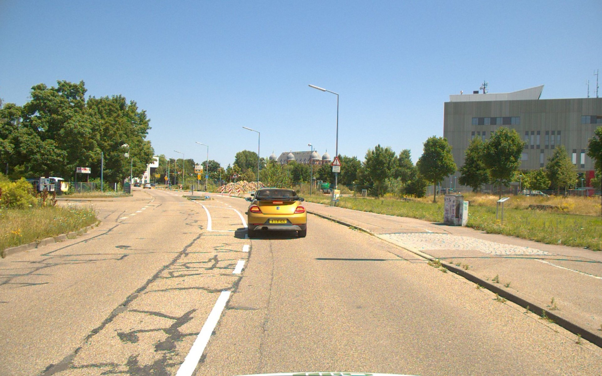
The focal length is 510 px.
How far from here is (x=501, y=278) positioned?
824 cm

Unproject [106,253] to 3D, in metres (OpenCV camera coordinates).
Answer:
(-4.64, 1.53, 11.76)

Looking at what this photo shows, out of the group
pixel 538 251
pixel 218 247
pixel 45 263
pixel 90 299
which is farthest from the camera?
pixel 218 247

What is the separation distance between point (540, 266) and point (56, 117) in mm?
42785

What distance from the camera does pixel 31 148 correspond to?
4081cm

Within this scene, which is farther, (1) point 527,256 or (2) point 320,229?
(2) point 320,229

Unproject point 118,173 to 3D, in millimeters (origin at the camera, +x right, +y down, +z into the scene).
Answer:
(-19950, -1194, 53832)

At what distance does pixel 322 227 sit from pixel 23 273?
1178 centimetres

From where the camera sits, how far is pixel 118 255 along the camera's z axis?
11.5 meters

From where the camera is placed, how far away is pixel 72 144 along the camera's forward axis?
1684 inches

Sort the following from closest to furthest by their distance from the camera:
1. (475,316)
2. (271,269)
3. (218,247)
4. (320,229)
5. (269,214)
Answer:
(475,316) → (271,269) → (218,247) → (269,214) → (320,229)

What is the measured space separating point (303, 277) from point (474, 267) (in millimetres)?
3274

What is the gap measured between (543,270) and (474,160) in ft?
224

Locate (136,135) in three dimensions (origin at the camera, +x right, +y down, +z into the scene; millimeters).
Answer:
(-24134, -6740, 72066)

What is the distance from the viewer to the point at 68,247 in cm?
1299

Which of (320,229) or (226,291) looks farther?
(320,229)

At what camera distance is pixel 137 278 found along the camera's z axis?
8.71 m

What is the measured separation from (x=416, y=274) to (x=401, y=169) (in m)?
68.2

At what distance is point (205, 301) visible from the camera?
22.4ft

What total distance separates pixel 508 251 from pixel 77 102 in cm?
4277

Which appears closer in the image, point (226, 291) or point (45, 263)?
point (226, 291)

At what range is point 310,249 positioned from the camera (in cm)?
1258

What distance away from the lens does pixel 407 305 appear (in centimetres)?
674
